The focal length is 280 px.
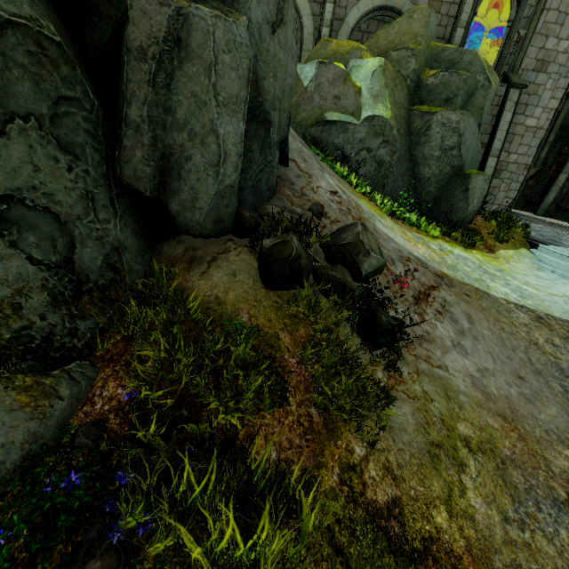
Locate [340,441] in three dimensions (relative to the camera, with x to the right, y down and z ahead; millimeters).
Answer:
(585, 1653, 2996)

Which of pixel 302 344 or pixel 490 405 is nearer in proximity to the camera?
pixel 302 344

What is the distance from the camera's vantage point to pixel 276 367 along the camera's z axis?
321 cm

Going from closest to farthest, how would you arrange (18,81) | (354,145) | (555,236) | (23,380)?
1. (23,380)
2. (18,81)
3. (354,145)
4. (555,236)

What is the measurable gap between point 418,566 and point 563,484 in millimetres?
2382

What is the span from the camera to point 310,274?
180 inches

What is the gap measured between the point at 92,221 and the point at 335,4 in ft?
47.2

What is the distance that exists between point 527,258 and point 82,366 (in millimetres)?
13292

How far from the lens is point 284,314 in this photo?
389 cm

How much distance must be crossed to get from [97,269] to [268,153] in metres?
3.28

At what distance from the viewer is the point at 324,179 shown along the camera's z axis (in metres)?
6.96

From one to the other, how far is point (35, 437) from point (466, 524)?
13.3ft

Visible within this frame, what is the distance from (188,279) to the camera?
12.6ft

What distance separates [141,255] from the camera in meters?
3.90

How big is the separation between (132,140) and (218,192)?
1.17 meters

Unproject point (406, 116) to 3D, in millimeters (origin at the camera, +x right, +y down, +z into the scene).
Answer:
(4411, -6047, 10266)

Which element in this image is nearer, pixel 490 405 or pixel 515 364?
pixel 490 405

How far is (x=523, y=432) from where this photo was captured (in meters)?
3.91

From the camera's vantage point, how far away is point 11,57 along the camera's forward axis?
2629 mm

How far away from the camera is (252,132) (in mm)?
4723

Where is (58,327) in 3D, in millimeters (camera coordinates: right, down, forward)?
(-2254, 430, 2834)

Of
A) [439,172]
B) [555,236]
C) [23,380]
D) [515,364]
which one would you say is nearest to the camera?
[23,380]

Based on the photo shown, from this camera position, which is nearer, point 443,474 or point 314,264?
point 443,474
